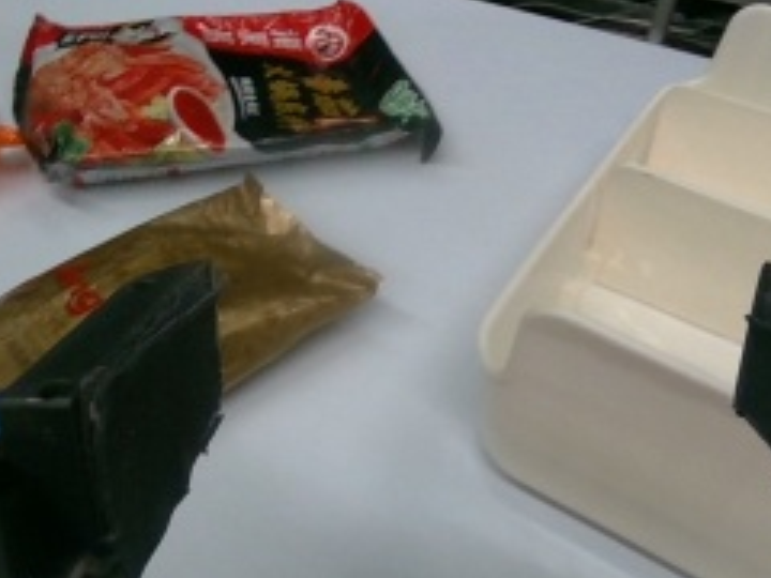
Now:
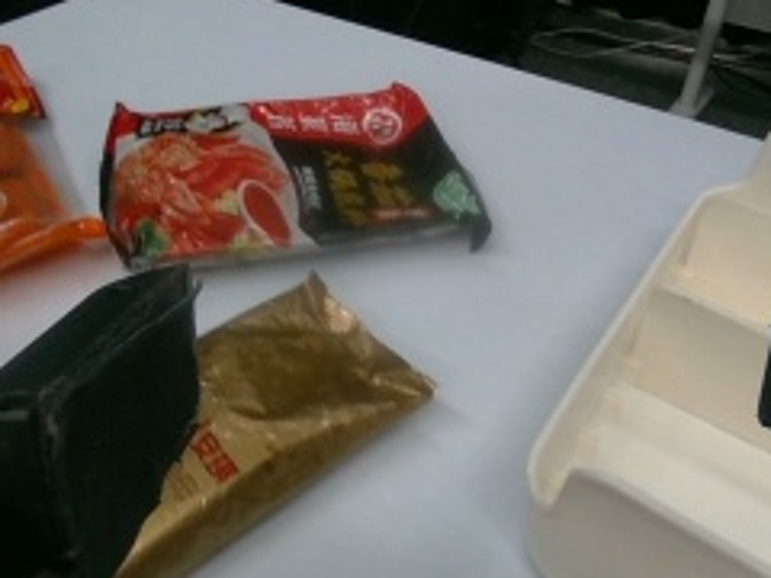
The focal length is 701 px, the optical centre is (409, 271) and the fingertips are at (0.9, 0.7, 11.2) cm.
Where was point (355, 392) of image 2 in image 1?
[292, 287]
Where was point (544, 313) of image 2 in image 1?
[498, 217]
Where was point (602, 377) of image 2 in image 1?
[560, 260]
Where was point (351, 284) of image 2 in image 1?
[291, 190]
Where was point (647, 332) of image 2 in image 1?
[607, 216]
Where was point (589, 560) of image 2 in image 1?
[549, 432]
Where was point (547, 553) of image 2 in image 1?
[504, 437]
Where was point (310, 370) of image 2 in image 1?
[242, 267]
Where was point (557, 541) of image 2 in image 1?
[514, 416]
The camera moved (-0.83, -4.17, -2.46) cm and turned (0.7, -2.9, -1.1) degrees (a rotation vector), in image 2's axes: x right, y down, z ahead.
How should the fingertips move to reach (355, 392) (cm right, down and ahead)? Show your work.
Match in image 1: (292, 287)
Lens distortion: small
With the camera's turn undone = (292, 287) rotated by (-0.7, 2.9, 1.1) degrees = (328, 294)
Disparity in y = 294 - 392 = -98 px
Pixels from centre = 294 - 271 = 23 px
Depth = (focal length × move down - pixels from centre × move ahead) / disparity = (701 × (-4.17) - 23 × (-2.46)) / (-98) = (-2923.17 - (-56.58)) / (-98) = -2866.59 / (-98) = 29.3 cm
Right of the camera = (x - centre x) × depth / focal length = (355 - 409) × 29.3 / 701 = -2.3 cm
Down from the camera = (y - centre y) × depth / focal length = (392 - 271) × 29.3 / 701 = 5.1 cm
From the fingertips = (right, down, depth) - fingertips = (-2.3, 5.1, 29.3) - (0.9, 0.7, 11.2) = (-3.2, 4.4, 18.1) cm
Between the fingers? no
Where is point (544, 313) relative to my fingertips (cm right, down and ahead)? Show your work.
Match in image 1: (498, 217)
Lens distortion: small
With the camera's turn undone = (498, 217) rotated by (-0.7, 2.9, 1.1) degrees = (535, 227)
Disparity in y = 227 - 313 = -86 px
Pixels from centre = 227 - 271 = -44 px
Depth = (focal length × move down - pixels from centre × move ahead) / disparity = (701 × (-4.17) - (-44) × (-2.46)) / (-86) = (-2923.17 - 108.24) / (-86) = -3031.41 / (-86) = 35.2 cm
Right of the camera = (x - centre x) × depth / focal length = (544 - 409) × 35.2 / 701 = 6.8 cm
Down from the camera = (y - centre y) × depth / focal length = (313 - 271) × 35.2 / 701 = 2.1 cm
From the fingertips = (right, down, depth) - fingertips = (6.8, 2.1, 35.2) - (0.9, 0.7, 11.2) = (5.9, 1.4, 24.0) cm
Between the fingers? no
